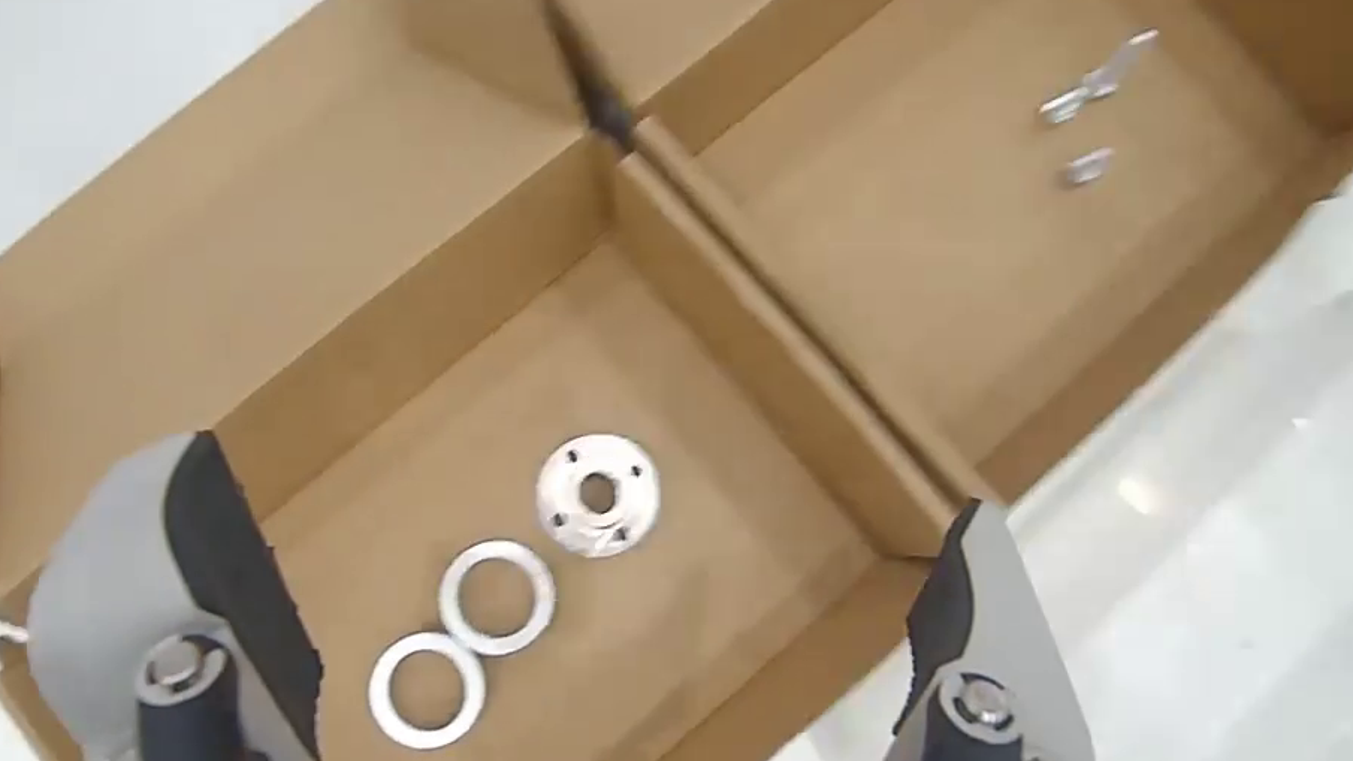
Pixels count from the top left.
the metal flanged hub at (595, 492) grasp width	5.5 cm
